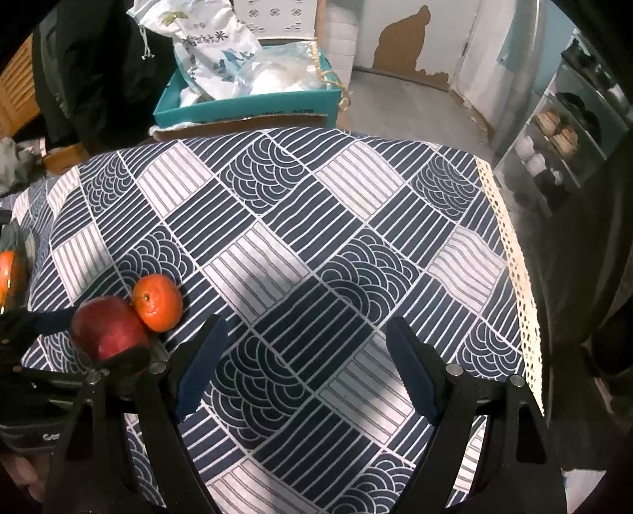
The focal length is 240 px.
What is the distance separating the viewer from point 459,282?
20.1 centimetres

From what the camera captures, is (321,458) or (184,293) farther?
(184,293)

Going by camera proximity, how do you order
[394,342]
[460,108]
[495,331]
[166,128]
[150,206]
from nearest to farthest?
[394,342] < [495,331] < [150,206] < [166,128] < [460,108]

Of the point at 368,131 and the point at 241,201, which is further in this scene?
the point at 368,131

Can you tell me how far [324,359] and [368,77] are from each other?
5.091 feet

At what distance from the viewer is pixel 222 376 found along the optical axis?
0.550ft

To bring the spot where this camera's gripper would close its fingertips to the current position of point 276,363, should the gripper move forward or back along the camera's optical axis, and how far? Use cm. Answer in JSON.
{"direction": "forward", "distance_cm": 4.5}

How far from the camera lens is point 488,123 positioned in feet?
3.352

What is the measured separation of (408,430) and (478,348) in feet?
0.322

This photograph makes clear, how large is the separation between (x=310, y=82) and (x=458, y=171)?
30.5cm

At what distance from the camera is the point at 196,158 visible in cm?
23.9

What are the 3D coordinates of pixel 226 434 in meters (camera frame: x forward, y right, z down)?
(0.138, -0.059, 0.133)

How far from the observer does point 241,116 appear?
0.377 meters

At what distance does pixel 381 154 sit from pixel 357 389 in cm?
23.8

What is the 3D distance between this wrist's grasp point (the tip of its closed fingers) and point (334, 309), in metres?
0.073

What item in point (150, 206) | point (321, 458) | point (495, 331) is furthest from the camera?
point (150, 206)

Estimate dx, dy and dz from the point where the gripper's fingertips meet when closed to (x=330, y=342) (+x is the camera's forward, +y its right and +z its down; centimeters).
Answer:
(5.8, 1.9, 3.3)

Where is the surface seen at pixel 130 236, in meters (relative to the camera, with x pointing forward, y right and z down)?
(0.213, -0.189, -0.021)

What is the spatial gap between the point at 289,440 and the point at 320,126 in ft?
1.583

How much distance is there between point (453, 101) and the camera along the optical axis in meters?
1.148

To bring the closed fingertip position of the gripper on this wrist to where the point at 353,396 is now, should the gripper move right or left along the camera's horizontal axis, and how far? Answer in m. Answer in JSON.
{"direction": "right", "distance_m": 0.037}

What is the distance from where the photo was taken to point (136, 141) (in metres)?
0.628

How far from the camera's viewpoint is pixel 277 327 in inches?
7.45

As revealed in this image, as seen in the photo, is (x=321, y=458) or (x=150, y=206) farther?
(x=150, y=206)

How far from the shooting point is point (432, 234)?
0.227 m

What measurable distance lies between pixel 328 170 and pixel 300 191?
0.126 ft

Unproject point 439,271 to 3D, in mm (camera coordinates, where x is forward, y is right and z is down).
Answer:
(208, 128, 15)
